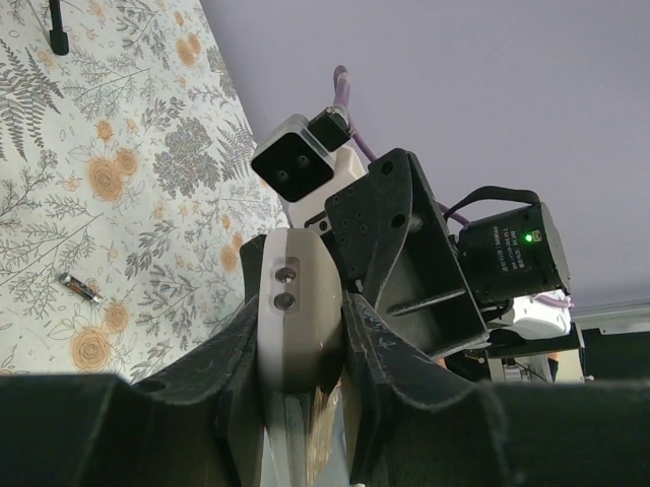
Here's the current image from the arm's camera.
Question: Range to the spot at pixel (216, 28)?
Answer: 74.0 centimetres

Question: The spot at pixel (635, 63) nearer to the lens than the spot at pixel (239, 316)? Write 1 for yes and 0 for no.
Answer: 0

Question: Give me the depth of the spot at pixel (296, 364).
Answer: 9.9 centimetres

